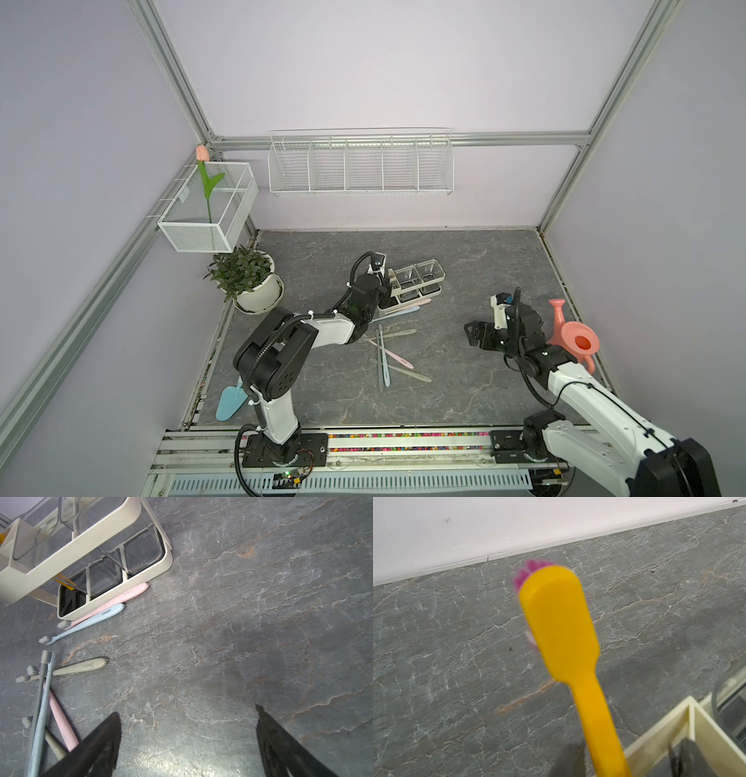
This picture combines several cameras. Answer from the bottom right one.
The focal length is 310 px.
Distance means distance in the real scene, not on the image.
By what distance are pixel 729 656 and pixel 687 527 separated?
0.613ft

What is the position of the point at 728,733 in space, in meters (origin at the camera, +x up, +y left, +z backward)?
(-0.033, -0.062, -0.110)

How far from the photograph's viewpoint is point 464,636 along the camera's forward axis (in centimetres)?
32.8

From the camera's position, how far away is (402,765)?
26.4cm

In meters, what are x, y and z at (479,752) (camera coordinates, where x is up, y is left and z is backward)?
(-0.075, 0.053, -0.255)

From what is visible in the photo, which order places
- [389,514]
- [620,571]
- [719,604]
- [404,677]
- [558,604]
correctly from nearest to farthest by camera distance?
1. [558,604]
2. [719,604]
3. [404,677]
4. [620,571]
5. [389,514]

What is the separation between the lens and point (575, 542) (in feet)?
1.268

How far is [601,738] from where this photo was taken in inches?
3.50

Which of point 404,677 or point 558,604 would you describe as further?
point 404,677

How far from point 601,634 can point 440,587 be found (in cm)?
20.0

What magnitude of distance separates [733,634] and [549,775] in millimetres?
236

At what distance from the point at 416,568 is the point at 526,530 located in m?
0.142

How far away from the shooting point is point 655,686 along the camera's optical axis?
25.0 cm

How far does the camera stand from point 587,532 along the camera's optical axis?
0.415 metres

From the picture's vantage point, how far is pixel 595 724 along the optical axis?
3.50 inches

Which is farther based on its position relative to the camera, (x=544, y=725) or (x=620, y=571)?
(x=620, y=571)

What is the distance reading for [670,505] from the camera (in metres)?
0.403

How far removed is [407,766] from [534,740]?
0.293ft

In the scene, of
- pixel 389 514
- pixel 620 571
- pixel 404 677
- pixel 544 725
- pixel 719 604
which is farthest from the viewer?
pixel 389 514

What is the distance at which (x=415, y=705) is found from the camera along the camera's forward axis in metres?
0.292

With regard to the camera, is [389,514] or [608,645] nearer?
[608,645]

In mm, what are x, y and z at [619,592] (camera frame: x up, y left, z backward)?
(44, -65, -320)

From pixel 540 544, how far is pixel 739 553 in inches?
10.00
